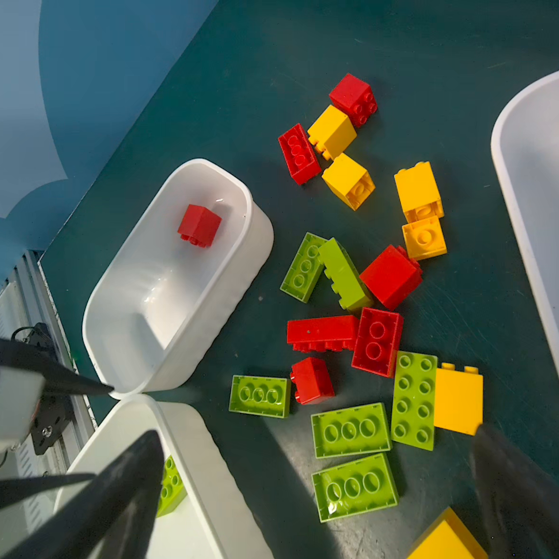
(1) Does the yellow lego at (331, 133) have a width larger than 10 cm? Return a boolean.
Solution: false
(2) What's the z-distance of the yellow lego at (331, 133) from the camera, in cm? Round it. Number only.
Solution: 34
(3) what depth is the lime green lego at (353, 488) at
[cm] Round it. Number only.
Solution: 25
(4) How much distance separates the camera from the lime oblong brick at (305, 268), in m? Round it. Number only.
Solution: 0.33
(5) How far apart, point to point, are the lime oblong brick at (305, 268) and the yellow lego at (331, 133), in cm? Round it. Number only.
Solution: 14
